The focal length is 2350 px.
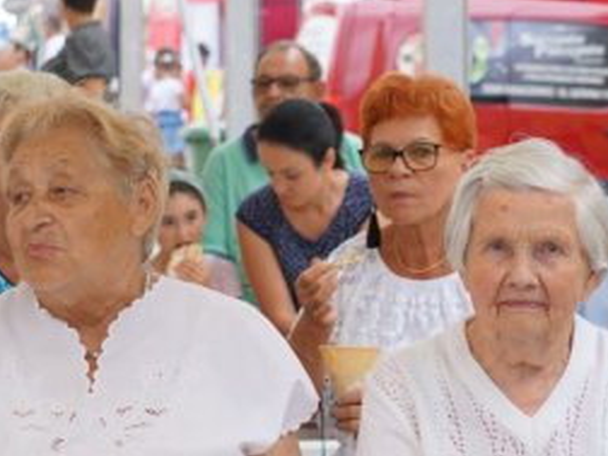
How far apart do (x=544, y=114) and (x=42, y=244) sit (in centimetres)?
1196

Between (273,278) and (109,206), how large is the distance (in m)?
2.90

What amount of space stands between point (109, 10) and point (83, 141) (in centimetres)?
1518

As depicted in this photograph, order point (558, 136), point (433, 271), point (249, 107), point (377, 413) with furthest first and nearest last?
point (558, 136)
point (249, 107)
point (433, 271)
point (377, 413)

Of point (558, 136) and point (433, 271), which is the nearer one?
point (433, 271)

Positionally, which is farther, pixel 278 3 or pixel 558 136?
pixel 278 3

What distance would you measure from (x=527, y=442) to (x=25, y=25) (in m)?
33.0

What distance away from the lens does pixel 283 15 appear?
26637 millimetres

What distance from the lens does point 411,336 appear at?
4801 mm

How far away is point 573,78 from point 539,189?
1220 centimetres

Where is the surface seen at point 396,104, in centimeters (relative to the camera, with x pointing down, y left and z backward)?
(-26, -20, -502)

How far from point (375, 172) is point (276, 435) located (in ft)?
4.49

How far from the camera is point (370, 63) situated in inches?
617

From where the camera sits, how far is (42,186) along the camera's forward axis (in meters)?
3.76

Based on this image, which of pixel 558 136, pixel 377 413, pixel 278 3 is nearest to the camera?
pixel 377 413

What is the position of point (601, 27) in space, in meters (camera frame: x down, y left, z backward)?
(-1.35, -2.01, -15.93)

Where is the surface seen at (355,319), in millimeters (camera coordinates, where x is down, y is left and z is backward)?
(190, -107, -4866)

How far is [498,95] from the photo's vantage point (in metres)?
15.8

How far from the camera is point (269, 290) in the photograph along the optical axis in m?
6.65

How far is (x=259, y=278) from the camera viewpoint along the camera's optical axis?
21.9ft

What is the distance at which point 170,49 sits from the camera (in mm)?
29967

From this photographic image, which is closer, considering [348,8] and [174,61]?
[348,8]

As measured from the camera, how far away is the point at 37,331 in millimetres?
3755
